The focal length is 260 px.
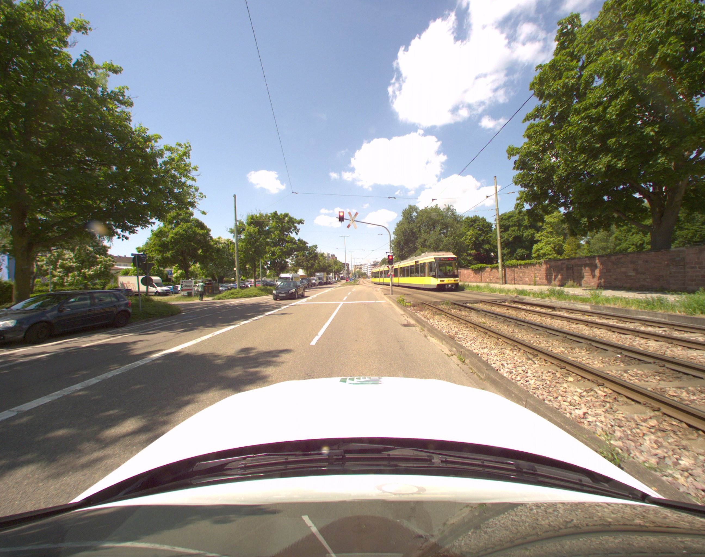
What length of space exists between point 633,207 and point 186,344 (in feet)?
76.7

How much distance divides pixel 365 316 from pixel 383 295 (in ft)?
36.8

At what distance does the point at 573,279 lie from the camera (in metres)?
17.9

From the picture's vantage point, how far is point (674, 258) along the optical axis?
477 inches

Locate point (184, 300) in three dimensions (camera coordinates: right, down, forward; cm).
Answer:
(-1648, 221, 2518)

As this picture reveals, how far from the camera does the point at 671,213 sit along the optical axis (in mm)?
12829

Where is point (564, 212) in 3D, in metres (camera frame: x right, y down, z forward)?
(13.19, -4.06, 16.78)

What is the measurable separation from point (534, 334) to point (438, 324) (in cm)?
246

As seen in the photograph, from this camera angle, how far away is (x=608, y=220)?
52.4ft

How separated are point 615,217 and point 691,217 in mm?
5149

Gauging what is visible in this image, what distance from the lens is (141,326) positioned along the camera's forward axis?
406 inches

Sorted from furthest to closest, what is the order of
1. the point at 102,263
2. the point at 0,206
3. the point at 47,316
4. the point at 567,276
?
the point at 102,263 > the point at 567,276 > the point at 0,206 > the point at 47,316

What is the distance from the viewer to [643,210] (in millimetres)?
14521

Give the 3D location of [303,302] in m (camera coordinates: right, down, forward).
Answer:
(-3.46, 1.64, 17.01)

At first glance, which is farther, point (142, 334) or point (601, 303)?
point (601, 303)

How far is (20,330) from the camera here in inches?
298

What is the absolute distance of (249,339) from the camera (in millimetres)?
6732

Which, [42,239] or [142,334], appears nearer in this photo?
[142,334]

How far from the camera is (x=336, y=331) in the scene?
299 inches

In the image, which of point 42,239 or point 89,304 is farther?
point 42,239

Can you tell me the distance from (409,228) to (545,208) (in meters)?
44.2

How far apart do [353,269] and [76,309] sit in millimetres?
50305

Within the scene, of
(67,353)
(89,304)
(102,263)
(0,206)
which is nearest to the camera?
(67,353)
